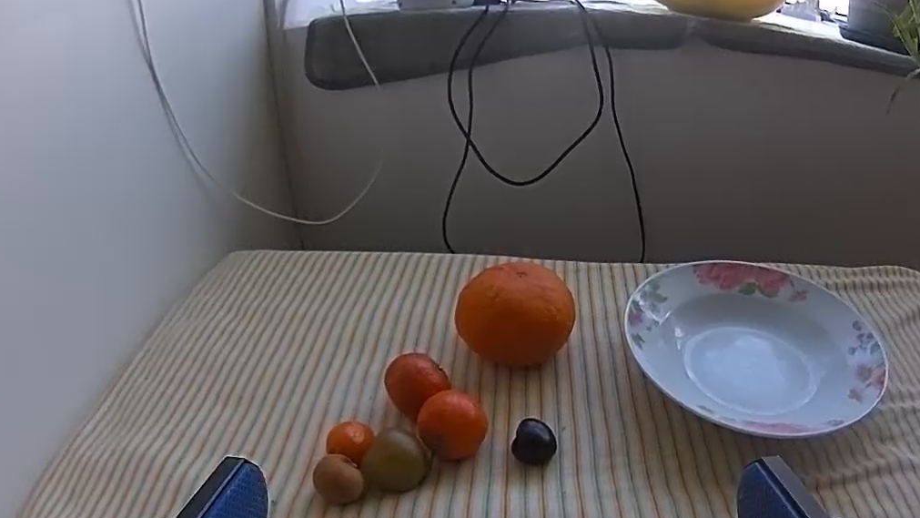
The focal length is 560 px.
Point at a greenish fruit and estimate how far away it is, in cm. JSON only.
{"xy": [397, 461], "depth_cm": 26.4}
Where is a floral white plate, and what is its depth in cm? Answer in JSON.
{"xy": [861, 368], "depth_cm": 29.7}
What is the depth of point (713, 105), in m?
0.547
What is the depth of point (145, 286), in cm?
37.9
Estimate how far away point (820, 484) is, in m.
0.250
